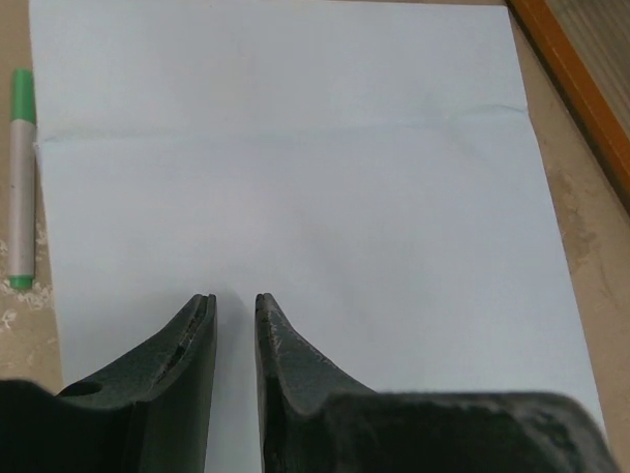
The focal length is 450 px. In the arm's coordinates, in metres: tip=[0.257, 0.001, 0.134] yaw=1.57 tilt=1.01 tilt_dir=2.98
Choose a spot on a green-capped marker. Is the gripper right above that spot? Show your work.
Green-capped marker: pixel (21, 196)
Going straight down, the gripper lands at: (192, 299)
Gap right in the image ~ -0.096 m
Gap up in the image ~ 0.056 m
Image right, in the arm's axes = (cos(yaw), sin(yaw)) = (cos(1.57), sin(1.57)) = (0.001, 1.000)
Image up, in the arm's axes = (-sin(yaw), cos(yaw)) = (-1.000, 0.001)
Move = gap right * image right + gap up * image up = -0.096 * (0.001, 1.000) + 0.056 * (-1.000, 0.001) = (-0.056, -0.096) m
New position = tip + move = (0.257, 0.001) + (-0.056, -0.096) = (0.201, -0.095) m
Distance to move = sqrt((-0.056)**2 + (-0.096)**2) = 0.111 m
Lined up (within 0.02 m)? 0.111 >= 0.02, so no
